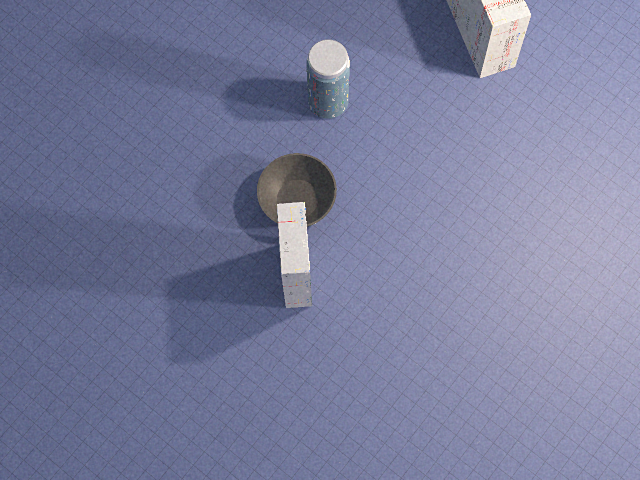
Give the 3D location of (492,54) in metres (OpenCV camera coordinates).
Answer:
(0.259, -0.279, 1.845)

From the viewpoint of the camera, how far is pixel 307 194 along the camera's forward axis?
185.1 centimetres

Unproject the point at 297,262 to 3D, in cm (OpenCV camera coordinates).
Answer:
(-3.0, 3.0, 164.2)

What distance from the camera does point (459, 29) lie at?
1.94 metres

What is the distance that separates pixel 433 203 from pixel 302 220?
0.27 m

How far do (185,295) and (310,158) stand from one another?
0.903 feet

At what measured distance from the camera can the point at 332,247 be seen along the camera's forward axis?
182.8cm

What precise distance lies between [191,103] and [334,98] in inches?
9.30

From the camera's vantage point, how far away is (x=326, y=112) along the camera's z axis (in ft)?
6.13

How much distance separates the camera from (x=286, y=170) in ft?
6.07

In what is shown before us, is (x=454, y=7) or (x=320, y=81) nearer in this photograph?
(x=320, y=81)

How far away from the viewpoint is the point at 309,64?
175.9 centimetres

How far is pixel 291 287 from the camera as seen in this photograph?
1.70 m

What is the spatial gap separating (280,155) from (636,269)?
559 millimetres

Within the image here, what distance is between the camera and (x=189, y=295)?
1.81 metres

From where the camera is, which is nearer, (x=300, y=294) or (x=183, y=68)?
(x=300, y=294)

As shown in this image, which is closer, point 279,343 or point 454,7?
point 279,343
